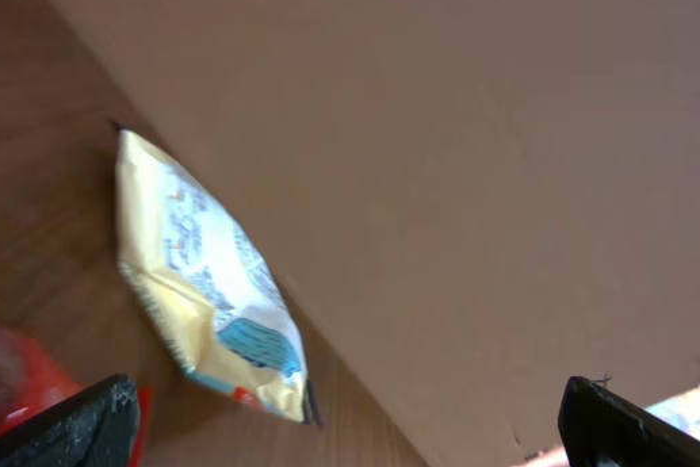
Must the jaws be moved left so they line up with the packet at pixel x=192, y=267? Answer: Yes.
what's the forward distance to the packet at pixel x=192, y=267 from the fingertips along the gripper's axis
I need it in inches. Answer: Around 6.7 in.
